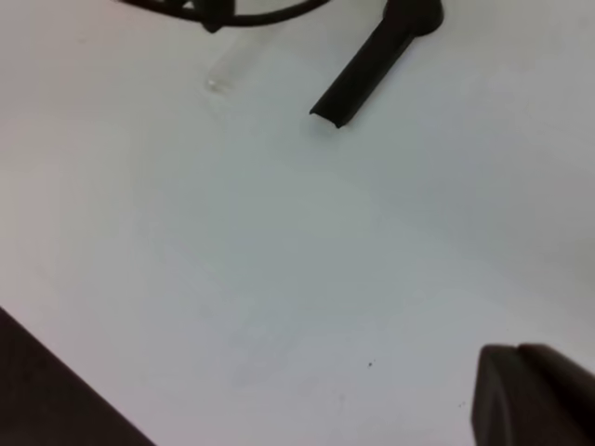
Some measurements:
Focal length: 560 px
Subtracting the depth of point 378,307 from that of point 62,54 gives 0.083 m.
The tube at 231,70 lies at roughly 0.394 m from the camera.
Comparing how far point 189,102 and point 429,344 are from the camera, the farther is point 189,102.
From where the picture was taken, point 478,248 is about 0.334 m away.
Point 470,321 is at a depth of 0.320 m.
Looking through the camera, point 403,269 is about 0.333 m away.
